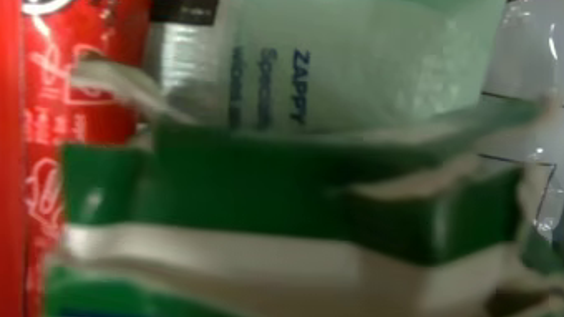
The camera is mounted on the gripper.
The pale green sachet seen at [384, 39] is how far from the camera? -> 58 mm.
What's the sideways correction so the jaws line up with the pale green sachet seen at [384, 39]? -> Right 12 mm.
